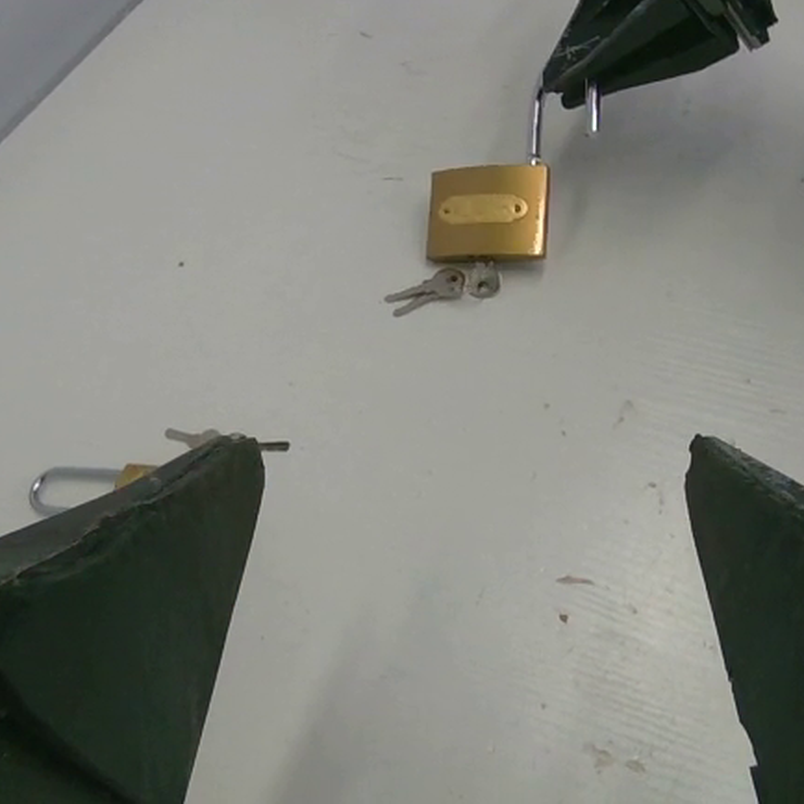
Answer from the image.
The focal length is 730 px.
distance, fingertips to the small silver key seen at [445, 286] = 0.26 meters.
